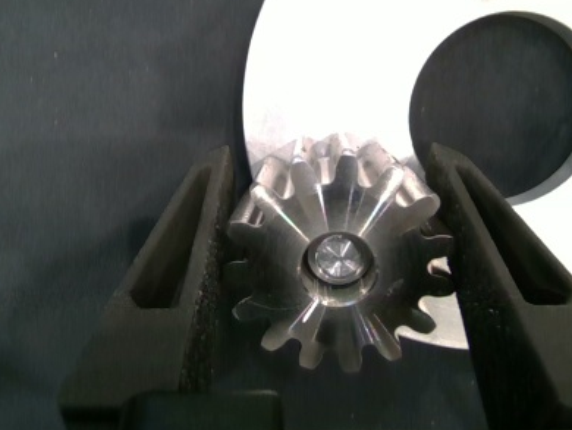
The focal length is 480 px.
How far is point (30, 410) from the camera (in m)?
0.156
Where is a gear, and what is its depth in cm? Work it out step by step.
Position in the image: (333, 210)
Edge pixels: (338, 135), (338, 361)
Apparent size = 361 - 135 = 226 px
Physical size ≈ 5.0 cm
Depth = focal length × physical size / apparent size = 480 × 5.0 / 226 = 10.6 cm
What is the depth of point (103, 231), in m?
0.141
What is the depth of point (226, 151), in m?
0.118
